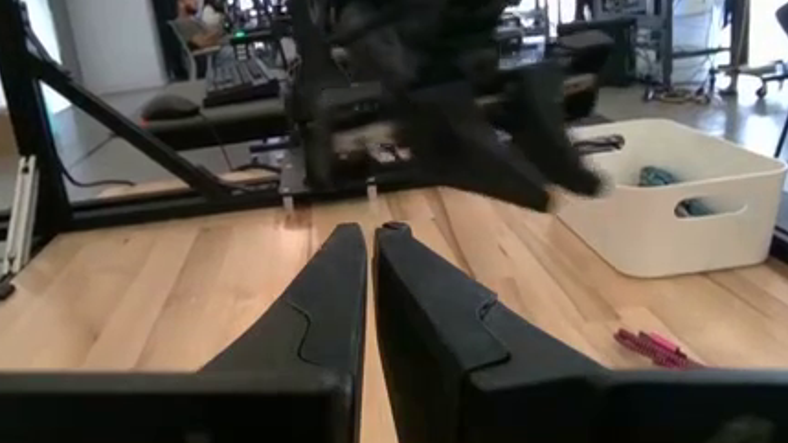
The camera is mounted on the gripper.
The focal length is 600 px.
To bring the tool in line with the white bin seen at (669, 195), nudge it right.
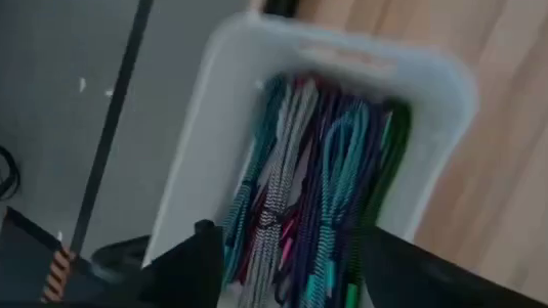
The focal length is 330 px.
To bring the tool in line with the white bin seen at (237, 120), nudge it left.
